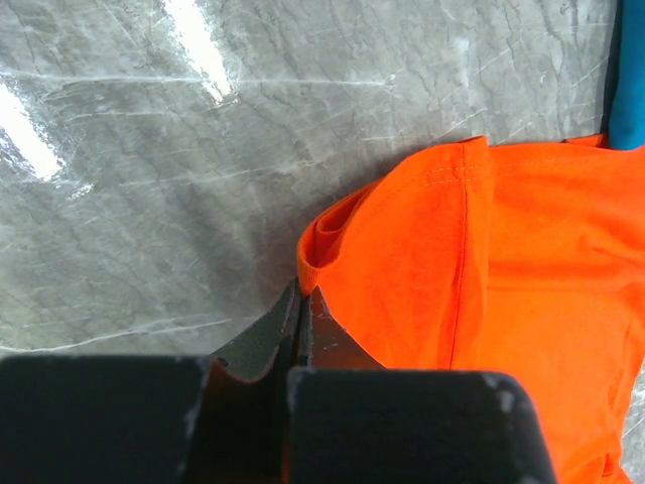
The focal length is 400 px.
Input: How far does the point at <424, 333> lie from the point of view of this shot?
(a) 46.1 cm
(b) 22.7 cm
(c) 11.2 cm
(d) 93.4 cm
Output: b
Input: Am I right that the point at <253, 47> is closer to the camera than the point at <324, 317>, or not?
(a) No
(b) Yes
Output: a
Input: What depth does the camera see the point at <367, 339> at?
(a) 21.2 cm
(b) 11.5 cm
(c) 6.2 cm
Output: a
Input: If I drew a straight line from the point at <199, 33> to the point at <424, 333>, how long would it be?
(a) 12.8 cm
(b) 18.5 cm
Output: b
